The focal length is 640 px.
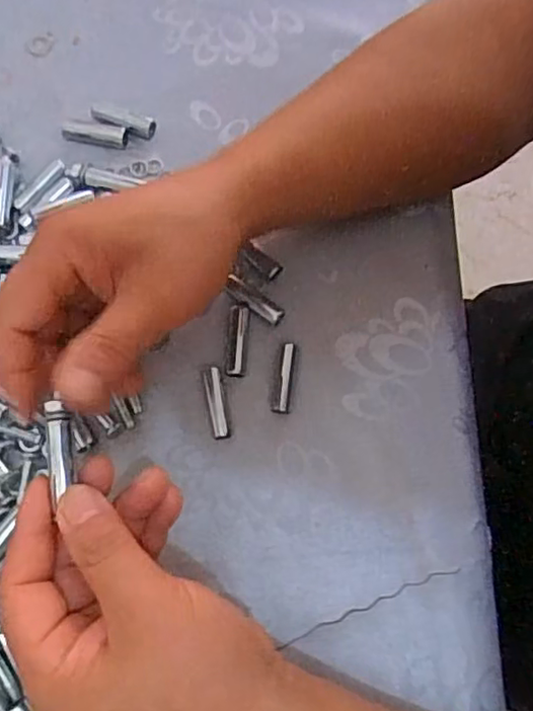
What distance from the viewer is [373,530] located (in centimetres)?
33.9

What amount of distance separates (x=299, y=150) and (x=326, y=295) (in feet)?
0.298

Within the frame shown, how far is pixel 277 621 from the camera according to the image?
327 millimetres

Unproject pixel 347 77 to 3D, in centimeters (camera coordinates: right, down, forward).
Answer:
(4.2, -14.3, 33.5)

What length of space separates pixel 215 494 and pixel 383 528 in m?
0.093

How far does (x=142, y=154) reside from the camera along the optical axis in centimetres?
40.2

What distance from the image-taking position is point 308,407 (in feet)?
1.168

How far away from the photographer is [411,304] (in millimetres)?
375

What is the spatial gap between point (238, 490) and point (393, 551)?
0.089 m

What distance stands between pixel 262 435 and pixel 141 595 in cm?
13.4

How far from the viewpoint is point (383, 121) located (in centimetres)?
33.0

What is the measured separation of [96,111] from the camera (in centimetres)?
40.4

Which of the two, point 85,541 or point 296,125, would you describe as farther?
point 296,125

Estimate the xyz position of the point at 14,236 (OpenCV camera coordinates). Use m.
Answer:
(-0.151, -0.071, 0.388)

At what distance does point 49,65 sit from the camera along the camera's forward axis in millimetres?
423

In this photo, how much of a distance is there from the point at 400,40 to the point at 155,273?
0.189 meters

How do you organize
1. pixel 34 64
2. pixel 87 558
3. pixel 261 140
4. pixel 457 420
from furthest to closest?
pixel 34 64, pixel 457 420, pixel 261 140, pixel 87 558

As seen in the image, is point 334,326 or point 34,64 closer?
point 334,326

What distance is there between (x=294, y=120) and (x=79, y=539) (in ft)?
0.718

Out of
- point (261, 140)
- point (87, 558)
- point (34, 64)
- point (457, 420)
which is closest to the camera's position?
point (87, 558)

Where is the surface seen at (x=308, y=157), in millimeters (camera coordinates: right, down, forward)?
(21, -97, 319)

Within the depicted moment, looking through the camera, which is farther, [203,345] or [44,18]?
[44,18]

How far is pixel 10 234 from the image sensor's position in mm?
390
